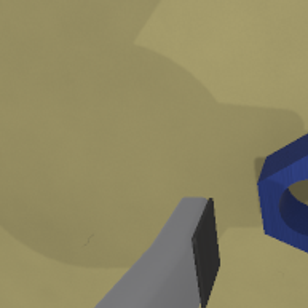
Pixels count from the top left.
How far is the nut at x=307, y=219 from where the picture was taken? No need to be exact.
It's roughly 21 centimetres from the lens.
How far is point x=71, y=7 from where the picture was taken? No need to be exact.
It's roughly 21 centimetres from the lens.
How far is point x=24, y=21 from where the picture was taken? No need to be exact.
It's roughly 22 centimetres from the lens.
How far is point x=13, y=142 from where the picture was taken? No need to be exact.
It's roughly 24 centimetres from the lens.
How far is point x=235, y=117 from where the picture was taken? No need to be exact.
It's roughly 21 centimetres from the lens.
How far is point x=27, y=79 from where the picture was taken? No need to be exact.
It's roughly 23 centimetres from the lens.
